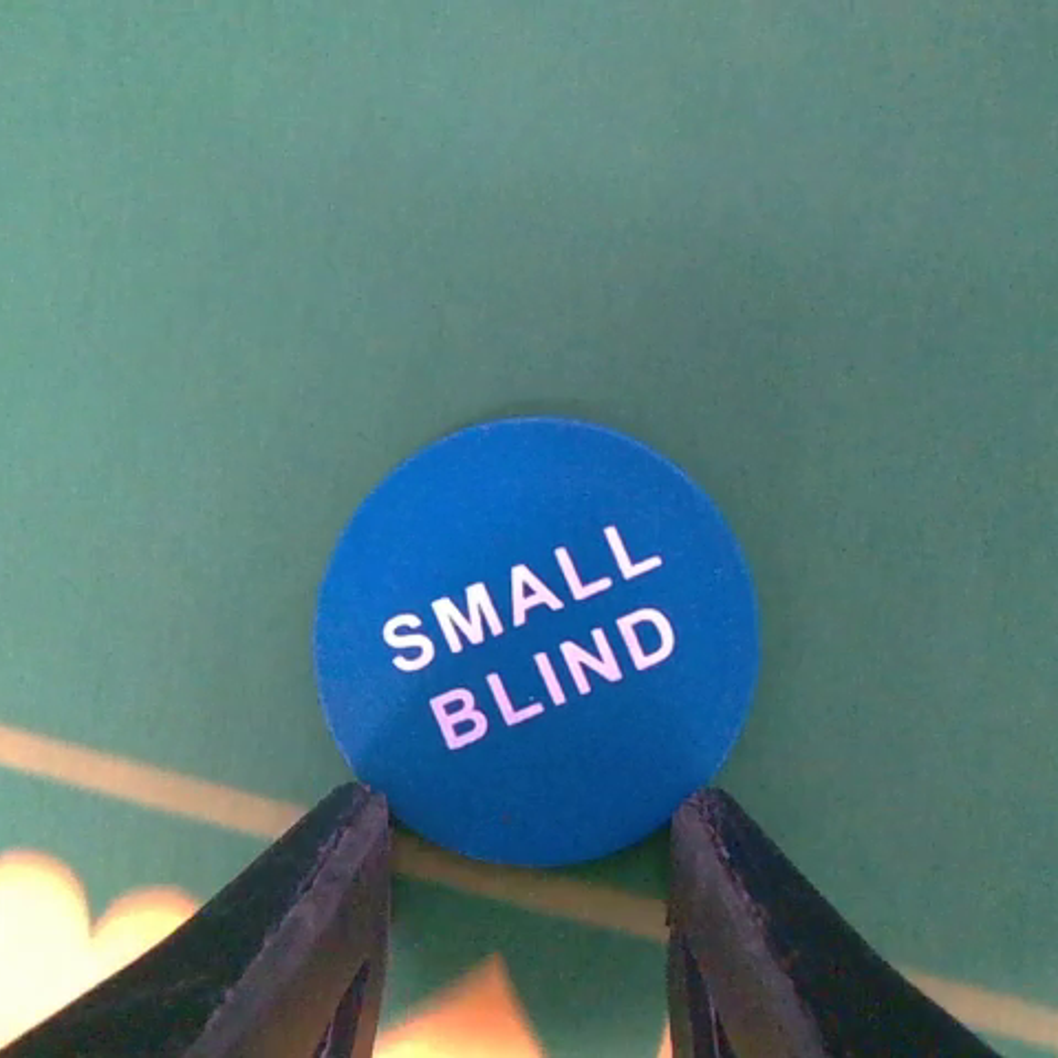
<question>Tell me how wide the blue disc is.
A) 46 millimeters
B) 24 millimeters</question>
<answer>A</answer>
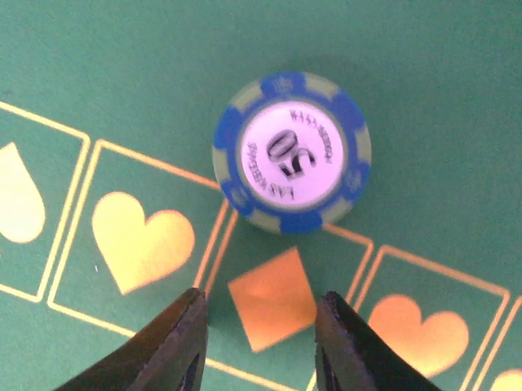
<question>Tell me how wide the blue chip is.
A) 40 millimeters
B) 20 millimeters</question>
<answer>A</answer>
